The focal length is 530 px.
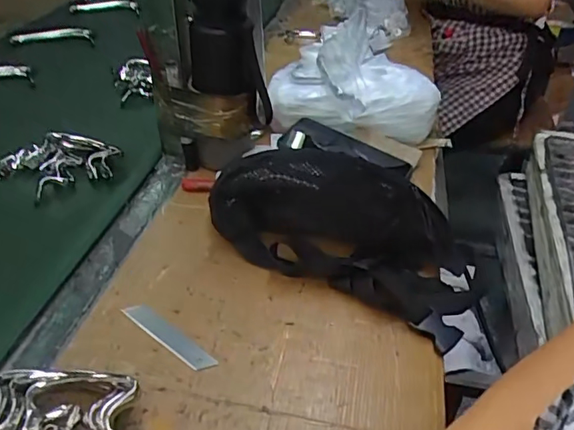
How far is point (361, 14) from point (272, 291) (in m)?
0.438

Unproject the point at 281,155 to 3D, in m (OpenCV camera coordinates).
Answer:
(-0.006, -0.065, 0.575)

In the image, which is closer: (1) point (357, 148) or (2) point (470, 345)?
(1) point (357, 148)

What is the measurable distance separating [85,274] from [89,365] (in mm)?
107

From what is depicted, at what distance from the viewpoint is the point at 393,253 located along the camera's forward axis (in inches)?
20.72

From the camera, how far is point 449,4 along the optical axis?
1182mm

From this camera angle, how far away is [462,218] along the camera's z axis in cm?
186.6

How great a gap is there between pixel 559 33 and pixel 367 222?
4.604ft

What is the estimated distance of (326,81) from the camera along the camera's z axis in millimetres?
719

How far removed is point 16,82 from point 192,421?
2.415ft

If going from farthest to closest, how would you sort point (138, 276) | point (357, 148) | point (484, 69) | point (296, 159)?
point (484, 69) > point (357, 148) > point (296, 159) > point (138, 276)

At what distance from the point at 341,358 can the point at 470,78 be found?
872 millimetres

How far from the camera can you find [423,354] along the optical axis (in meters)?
0.451

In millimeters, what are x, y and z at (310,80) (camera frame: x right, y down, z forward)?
(33, -187, 729)

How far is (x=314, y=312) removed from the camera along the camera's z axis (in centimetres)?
48.8

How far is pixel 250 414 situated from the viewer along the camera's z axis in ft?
1.313

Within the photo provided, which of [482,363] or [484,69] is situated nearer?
[482,363]

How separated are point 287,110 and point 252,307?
0.330m

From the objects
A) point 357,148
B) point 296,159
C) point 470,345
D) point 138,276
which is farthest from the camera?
point 470,345

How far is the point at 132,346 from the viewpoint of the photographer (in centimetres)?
44.8

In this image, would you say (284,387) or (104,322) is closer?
(284,387)

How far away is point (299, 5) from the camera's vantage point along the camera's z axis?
4.408 feet

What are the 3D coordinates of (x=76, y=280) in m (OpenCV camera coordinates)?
(-0.202, 0.063, 0.504)
